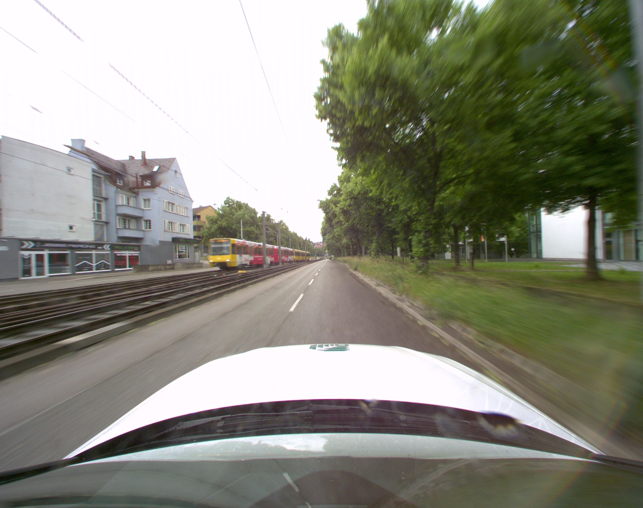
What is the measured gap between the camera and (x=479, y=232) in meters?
21.4

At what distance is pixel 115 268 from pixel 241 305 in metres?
29.7

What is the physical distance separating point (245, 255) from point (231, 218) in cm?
4002

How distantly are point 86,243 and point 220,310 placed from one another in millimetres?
27636

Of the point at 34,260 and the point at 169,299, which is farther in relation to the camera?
the point at 34,260

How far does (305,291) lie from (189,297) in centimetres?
432

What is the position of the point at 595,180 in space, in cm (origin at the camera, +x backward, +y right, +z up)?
(-689, 771, 204)

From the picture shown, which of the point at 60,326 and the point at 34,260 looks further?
the point at 34,260

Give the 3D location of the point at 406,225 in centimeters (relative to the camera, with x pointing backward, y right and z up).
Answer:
(-2048, 682, 224)

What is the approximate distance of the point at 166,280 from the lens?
16.2 meters

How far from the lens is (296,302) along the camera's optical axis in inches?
307

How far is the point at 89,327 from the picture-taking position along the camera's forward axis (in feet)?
16.7

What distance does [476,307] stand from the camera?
13.7 ft

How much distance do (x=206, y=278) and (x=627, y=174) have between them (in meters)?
20.3

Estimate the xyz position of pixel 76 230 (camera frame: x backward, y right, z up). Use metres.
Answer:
(-26.66, -27.68, 2.42)

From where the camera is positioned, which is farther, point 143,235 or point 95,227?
point 143,235

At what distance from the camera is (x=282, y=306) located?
23.3 ft

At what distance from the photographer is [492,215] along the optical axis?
17.2 metres

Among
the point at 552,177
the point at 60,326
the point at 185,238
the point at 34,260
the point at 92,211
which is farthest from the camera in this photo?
the point at 185,238

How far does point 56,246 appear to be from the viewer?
2170 centimetres

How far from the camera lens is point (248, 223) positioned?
64.9 meters

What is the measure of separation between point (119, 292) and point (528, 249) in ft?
199

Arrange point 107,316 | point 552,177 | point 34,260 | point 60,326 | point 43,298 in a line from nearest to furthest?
point 60,326 → point 107,316 → point 552,177 → point 43,298 → point 34,260
